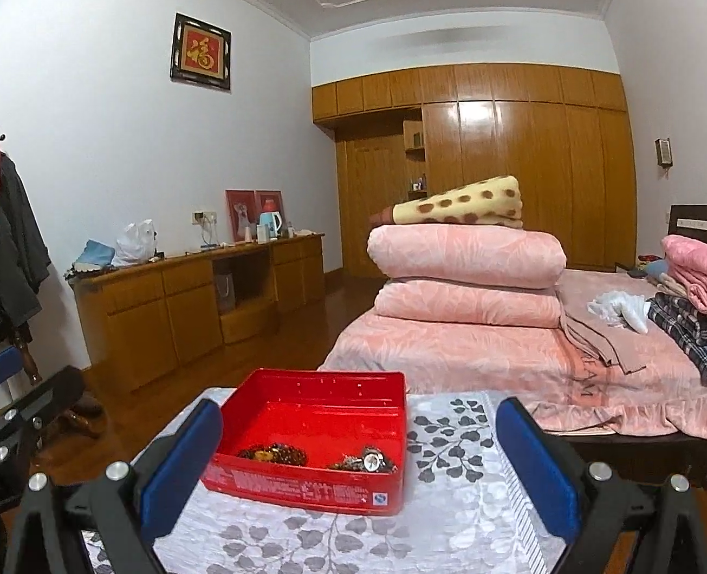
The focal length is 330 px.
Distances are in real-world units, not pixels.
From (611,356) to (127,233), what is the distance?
2.123 metres

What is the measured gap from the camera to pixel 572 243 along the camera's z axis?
2.825m

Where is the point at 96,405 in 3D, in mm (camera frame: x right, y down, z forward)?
(-1336, 580, 1249)

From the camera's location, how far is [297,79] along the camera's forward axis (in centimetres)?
332.3

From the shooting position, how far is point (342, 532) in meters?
0.276

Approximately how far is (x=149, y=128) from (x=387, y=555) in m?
2.537

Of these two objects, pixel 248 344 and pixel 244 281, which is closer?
pixel 248 344

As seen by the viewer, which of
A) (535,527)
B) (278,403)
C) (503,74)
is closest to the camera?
(535,527)

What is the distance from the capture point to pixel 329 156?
410.4 centimetres

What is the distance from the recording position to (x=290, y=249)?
2.690 meters

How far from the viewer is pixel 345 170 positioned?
4202mm

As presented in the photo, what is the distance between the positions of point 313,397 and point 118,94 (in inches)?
90.97

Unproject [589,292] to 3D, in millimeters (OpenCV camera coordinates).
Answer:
(1138, 4, 1313)

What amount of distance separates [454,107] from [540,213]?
4.653 feet

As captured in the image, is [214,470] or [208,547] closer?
[208,547]

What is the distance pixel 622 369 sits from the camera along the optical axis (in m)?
0.646

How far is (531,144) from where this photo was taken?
280.8 centimetres

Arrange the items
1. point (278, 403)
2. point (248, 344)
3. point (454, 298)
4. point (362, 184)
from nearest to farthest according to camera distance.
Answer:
point (278, 403) → point (454, 298) → point (248, 344) → point (362, 184)

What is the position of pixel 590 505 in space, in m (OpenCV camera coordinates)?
(0.054, 0.049, 0.049)

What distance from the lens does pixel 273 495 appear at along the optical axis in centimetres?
31.1

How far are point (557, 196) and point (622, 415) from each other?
112.21 inches

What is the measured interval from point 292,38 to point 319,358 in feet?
12.052

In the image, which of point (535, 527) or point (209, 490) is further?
point (209, 490)
